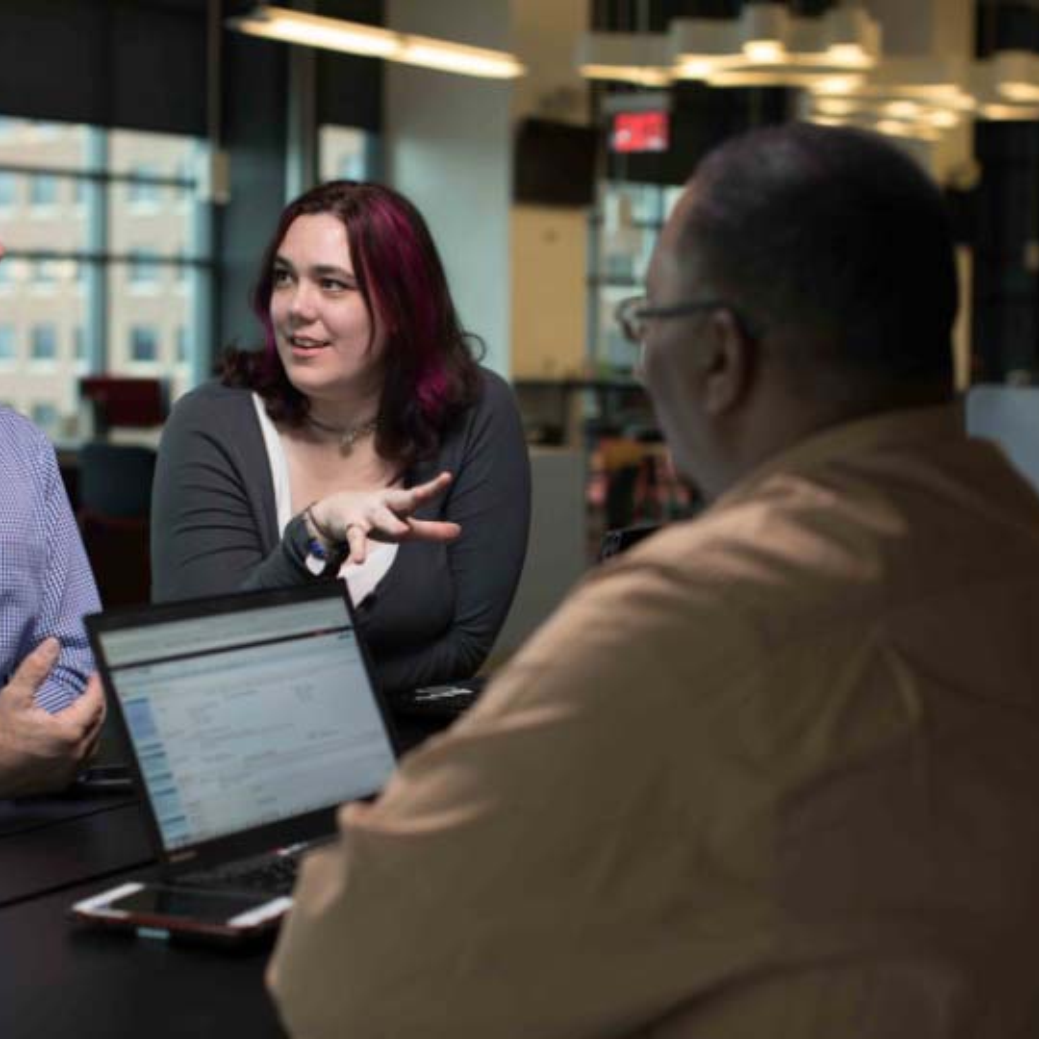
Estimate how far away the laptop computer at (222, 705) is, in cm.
161.6
